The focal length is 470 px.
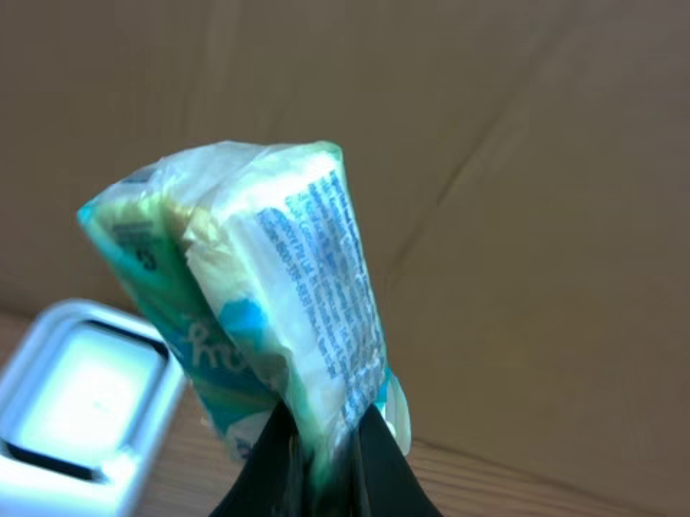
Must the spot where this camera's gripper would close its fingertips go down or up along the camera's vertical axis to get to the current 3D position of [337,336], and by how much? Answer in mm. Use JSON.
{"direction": "up", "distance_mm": 21}

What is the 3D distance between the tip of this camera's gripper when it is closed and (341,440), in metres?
0.015

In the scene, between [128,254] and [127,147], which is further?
[127,147]

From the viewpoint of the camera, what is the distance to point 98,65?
0.240 meters

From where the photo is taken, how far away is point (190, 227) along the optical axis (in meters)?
0.065

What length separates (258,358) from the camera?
0.072 m

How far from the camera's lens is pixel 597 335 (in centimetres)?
33.6

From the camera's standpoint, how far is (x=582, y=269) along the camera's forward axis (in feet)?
0.978

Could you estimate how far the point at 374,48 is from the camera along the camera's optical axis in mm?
222

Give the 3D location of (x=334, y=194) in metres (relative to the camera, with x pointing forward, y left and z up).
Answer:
(0.081, 0.002, 0.011)

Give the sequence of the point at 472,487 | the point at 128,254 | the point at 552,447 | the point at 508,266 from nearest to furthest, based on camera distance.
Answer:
the point at 128,254 → the point at 508,266 → the point at 472,487 → the point at 552,447

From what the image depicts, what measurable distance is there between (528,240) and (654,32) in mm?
124

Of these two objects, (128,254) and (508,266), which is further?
(508,266)

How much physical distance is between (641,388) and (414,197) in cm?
25.9

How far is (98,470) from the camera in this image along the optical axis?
0.259 m

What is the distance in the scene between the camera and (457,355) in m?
0.365

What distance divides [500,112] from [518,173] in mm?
38

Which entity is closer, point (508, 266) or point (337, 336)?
point (337, 336)

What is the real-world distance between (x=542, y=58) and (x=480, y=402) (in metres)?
0.287

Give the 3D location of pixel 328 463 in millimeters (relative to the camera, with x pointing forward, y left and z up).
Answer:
(77, 3, -34)

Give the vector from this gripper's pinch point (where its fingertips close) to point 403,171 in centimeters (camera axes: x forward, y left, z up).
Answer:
(17.0, -3.4, 8.4)

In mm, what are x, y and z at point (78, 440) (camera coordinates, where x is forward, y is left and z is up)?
(263, 152, -104)

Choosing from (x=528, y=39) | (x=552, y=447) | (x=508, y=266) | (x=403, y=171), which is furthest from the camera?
(x=552, y=447)

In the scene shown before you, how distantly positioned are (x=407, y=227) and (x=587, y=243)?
0.110 metres

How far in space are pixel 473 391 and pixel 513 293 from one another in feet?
0.383

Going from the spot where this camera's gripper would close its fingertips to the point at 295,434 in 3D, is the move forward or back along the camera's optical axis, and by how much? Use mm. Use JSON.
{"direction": "back", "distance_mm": 18}

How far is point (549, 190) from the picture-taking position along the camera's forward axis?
10.39 inches
